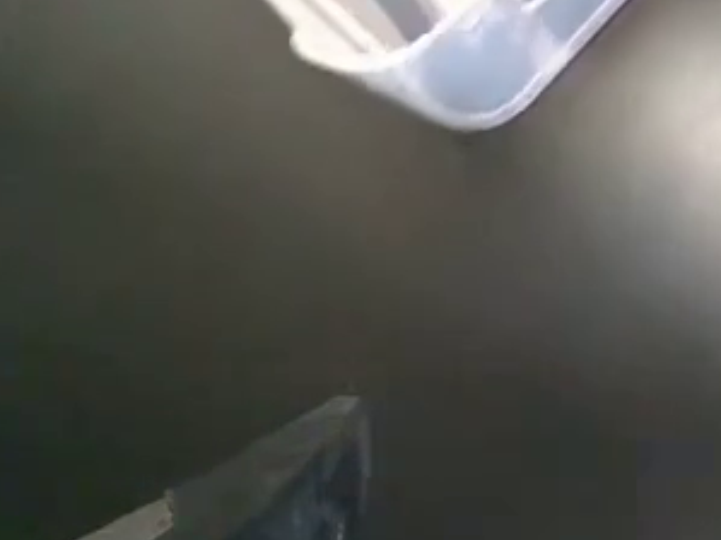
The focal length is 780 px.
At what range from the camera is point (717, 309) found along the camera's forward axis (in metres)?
0.202

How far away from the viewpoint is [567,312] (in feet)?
0.719

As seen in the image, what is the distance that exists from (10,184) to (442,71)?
188 mm

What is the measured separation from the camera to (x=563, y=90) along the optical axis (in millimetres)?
225

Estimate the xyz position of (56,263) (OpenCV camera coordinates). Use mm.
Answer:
(-99, -2, 289)

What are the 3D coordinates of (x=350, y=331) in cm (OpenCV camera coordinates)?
(-0.2, 1.9, 24.5)

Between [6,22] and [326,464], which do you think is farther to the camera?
[6,22]

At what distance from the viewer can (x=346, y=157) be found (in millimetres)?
251

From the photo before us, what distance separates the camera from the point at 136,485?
0.888 ft

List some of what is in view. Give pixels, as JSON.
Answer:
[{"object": "clear bin", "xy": [471, 27]}]

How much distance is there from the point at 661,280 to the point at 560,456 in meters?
0.058

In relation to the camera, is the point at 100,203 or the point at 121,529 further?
the point at 100,203

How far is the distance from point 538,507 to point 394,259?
0.280ft

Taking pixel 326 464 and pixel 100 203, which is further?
pixel 100 203

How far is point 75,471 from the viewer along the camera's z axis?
11.02 inches

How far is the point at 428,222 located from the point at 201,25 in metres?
0.103

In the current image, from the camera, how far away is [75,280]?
28.6 centimetres

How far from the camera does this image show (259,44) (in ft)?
0.873
